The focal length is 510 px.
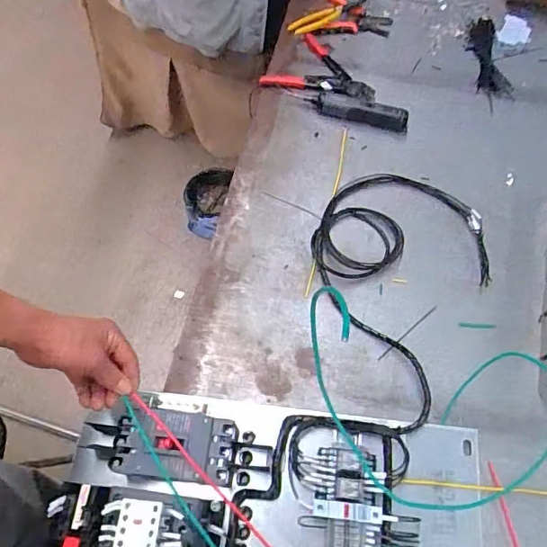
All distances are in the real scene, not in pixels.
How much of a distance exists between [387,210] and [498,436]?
0.36 m

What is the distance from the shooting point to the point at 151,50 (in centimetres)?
129.2

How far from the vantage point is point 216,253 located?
0.76 metres

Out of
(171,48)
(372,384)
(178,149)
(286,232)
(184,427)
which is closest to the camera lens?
(184,427)

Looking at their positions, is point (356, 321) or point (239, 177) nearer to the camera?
point (356, 321)

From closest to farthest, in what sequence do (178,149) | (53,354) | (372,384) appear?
(53,354), (372,384), (178,149)

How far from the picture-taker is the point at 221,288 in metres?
0.74

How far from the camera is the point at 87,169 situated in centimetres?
166.3

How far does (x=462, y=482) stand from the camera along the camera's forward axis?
0.62 metres

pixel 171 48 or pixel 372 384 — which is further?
pixel 171 48

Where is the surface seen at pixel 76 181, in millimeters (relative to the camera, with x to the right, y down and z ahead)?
(-644, -302, 1655)

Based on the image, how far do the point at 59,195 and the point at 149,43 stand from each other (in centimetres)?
63.0

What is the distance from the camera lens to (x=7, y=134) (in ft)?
5.59

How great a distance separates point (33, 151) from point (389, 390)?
4.921 ft

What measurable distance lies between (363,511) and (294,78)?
0.70 m

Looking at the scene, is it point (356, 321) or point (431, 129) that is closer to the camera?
point (356, 321)

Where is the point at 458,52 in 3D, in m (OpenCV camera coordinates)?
(0.351, -0.420, 0.960)

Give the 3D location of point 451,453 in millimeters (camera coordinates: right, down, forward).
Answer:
(223, 227, 635)

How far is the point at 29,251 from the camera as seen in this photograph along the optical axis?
5.113 ft

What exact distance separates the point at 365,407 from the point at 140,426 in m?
0.29

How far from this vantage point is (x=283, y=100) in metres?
0.89

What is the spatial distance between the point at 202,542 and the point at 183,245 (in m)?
1.00

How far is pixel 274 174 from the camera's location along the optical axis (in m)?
0.83
